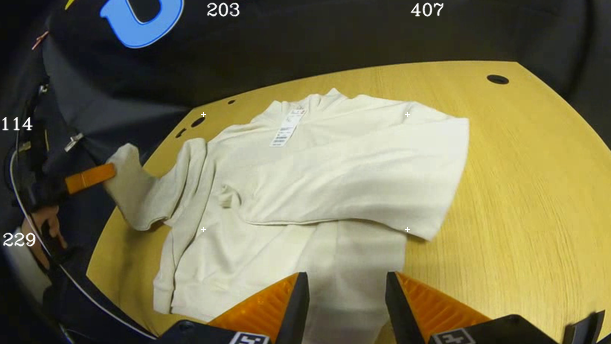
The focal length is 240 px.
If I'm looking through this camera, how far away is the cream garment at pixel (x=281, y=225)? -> 29 centimeters
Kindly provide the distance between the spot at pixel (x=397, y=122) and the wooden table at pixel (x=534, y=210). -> 26 centimeters
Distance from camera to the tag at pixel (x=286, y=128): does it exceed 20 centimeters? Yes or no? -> Yes
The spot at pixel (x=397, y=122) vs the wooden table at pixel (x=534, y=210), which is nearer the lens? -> The wooden table at pixel (x=534, y=210)
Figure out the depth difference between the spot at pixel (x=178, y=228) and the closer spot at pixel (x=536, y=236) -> 18 centimeters
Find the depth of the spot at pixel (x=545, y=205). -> 16 centimeters
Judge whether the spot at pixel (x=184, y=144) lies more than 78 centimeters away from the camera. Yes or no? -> No
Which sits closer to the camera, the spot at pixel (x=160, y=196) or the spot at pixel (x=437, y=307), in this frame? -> The spot at pixel (x=437, y=307)
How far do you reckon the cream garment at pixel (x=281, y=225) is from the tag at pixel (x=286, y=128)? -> 25 centimeters
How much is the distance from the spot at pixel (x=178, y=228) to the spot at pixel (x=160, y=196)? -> 18 centimeters
